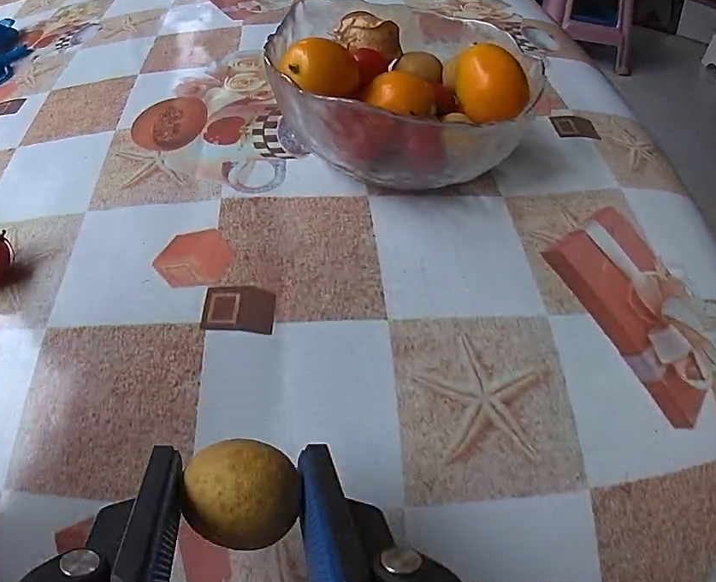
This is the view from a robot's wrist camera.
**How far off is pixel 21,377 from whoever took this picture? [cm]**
16.0cm

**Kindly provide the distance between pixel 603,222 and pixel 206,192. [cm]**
18.0cm

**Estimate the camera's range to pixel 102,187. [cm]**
22.6cm

